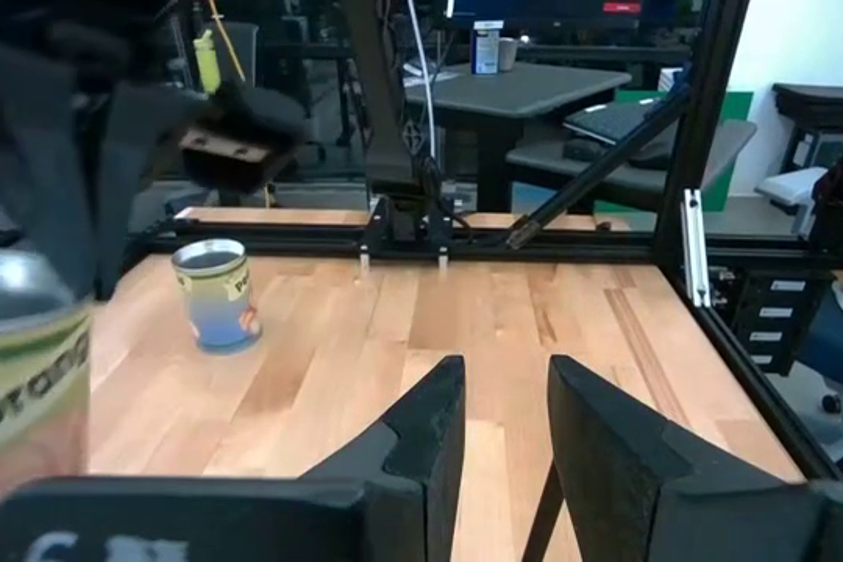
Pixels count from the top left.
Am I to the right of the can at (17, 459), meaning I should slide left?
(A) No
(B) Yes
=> B
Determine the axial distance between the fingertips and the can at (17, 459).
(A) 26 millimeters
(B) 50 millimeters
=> A
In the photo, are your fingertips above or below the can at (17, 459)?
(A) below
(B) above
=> B
